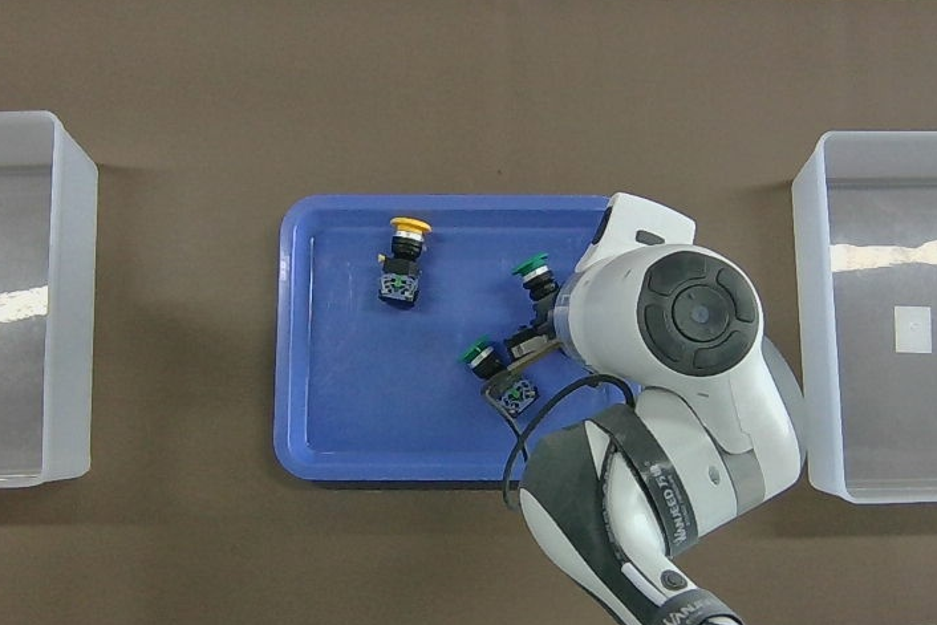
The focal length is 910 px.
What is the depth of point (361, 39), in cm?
92.5
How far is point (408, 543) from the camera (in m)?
0.856
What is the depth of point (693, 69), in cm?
92.4
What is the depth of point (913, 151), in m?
0.890
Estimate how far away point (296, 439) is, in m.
0.848
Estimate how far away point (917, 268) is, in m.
0.892
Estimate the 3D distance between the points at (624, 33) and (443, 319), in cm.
34.6
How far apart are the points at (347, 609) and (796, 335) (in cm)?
50.3
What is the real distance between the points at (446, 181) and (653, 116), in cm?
22.0
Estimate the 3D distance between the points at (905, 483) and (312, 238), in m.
0.613
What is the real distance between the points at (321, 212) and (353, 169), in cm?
6.1
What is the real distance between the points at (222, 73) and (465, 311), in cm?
34.6
